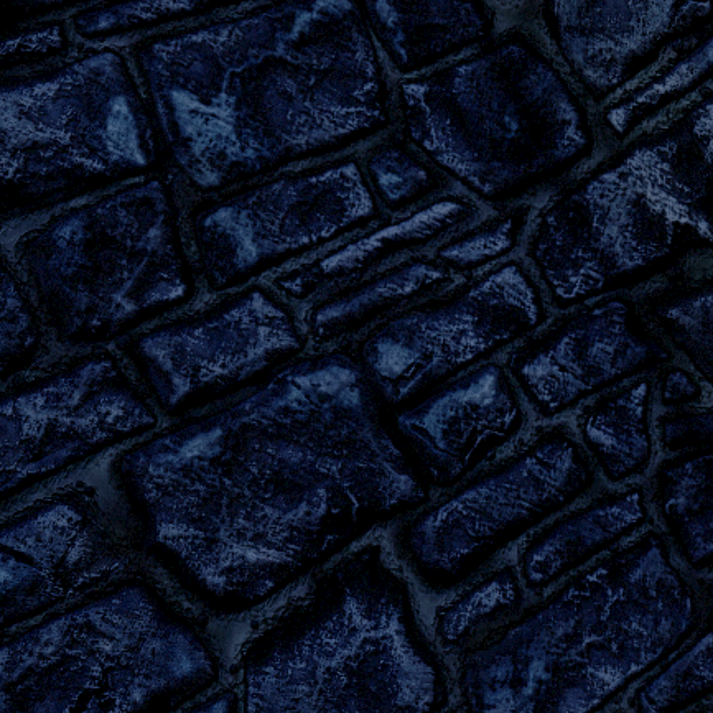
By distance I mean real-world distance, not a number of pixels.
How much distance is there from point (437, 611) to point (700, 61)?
251 centimetres

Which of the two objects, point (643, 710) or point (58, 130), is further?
point (643, 710)

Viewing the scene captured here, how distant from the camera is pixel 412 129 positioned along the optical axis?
2.57 metres

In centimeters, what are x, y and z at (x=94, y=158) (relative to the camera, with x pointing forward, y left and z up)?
(235, 117, 90)

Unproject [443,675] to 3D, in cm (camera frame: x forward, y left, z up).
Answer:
(253, -40, -140)

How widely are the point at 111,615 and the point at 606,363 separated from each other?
249 cm

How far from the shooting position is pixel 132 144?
2378mm

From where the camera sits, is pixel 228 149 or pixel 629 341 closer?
pixel 228 149

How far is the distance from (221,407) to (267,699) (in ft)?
3.98

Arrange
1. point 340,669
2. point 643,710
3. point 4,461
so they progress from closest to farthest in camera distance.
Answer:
1. point 4,461
2. point 340,669
3. point 643,710

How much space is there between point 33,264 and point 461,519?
2212mm

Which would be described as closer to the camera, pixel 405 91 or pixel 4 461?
pixel 4 461

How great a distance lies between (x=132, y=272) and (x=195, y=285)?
0.88 ft

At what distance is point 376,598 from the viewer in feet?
8.17

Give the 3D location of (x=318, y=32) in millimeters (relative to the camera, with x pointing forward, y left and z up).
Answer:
(2515, 191, 1653)

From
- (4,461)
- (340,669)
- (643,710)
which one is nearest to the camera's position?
(4,461)

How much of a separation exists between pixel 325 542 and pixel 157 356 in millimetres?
1102

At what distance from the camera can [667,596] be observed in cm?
270

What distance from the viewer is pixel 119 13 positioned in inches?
93.7

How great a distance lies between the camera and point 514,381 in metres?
2.62

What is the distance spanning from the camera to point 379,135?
2546 mm

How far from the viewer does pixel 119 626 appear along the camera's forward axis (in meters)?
2.34

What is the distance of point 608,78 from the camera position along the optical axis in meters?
2.11
